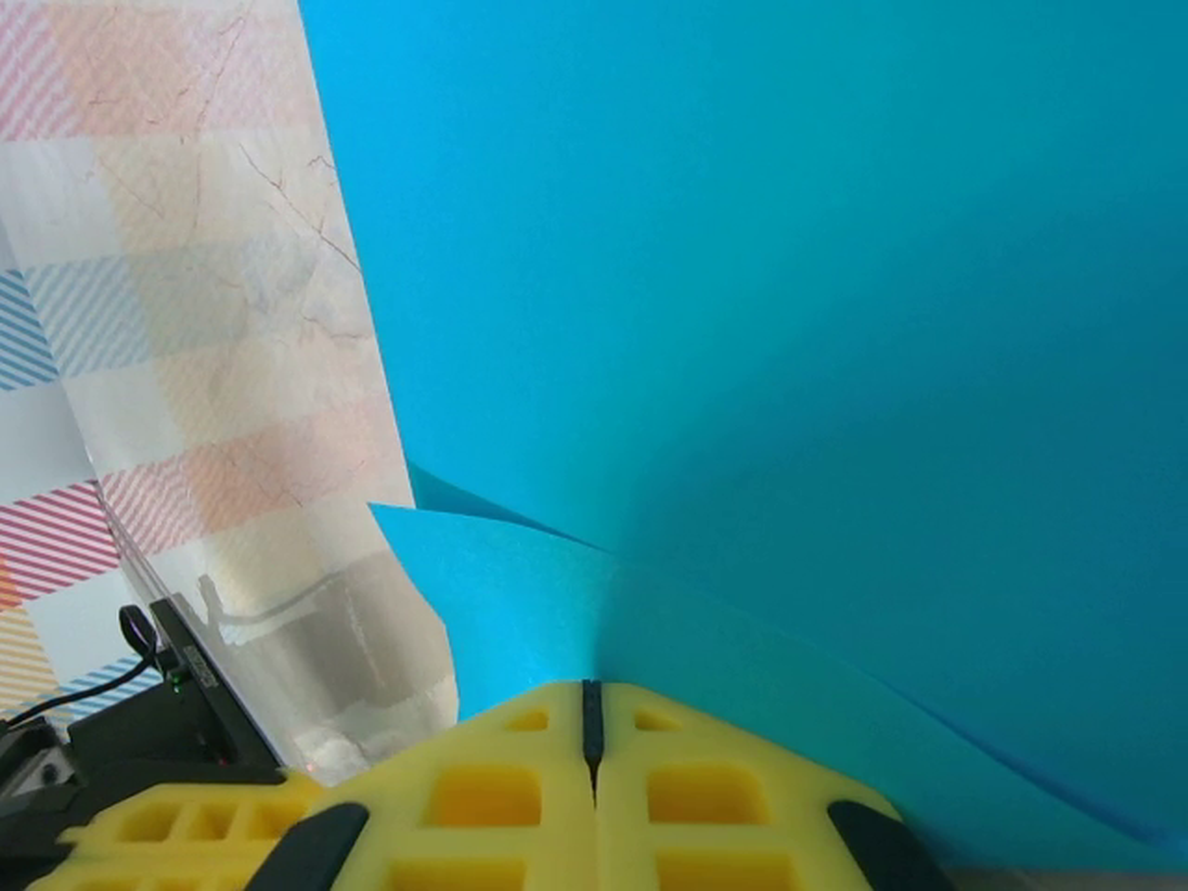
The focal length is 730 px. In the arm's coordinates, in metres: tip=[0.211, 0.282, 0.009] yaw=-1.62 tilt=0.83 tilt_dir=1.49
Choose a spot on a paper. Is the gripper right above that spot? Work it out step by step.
Paper: at (782, 335)
Where the gripper would land: (609, 714)
Gap right in the picture ~ 0.021 m
Gap up in the picture ~ 0.055 m
Picture right, in the arm's axes = (cos(yaw), sin(yaw)) = (cos(-1.62), sin(-1.62)) = (-0.049, -0.999)
Picture up, in the arm's axes = (-sin(yaw), cos(yaw)) = (0.999, -0.049)
Move = gap right * picture right + gap up * picture up = 0.021 * (-0.049, -0.999) + 0.055 * (0.999, -0.049) = (0.054, -0.024) m
Goal = tip + move = (0.211, 0.282) + (0.054, -0.024) = (0.265, 0.258) m
Length of the move = sqrt(0.054**2 + (-0.024)**2) = 0.059 m
Lined up (within 0.02 m)? 0.059 >= 0.02, so no
